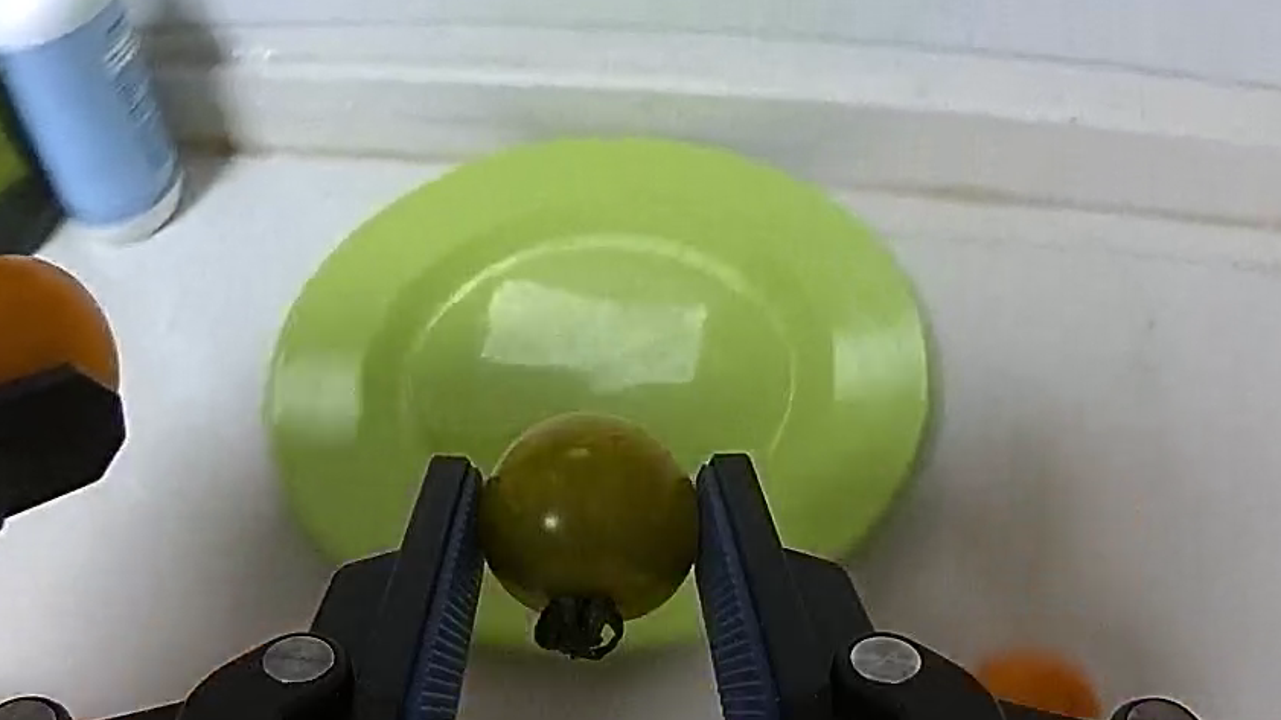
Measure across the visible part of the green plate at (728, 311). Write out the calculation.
Real size: about 22.6 cm
Edges: (274, 349), (932, 347)
Apparent size = sqrt((932 - 274)^2 + (349 - 347)^2) = 658 px
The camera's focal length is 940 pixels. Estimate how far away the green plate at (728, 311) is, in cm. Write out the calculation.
Distance from the camera = focal length * real size / apparent size = 940 * 22.6 / 658 = 32.3 cm
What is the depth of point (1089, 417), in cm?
29.0
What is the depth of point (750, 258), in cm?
34.8
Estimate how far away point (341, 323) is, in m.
0.33
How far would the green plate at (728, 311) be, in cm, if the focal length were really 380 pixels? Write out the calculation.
Distance from the camera = focal length * real size / apparent size = 380 * 22.6 / 658 = 13.1 cm
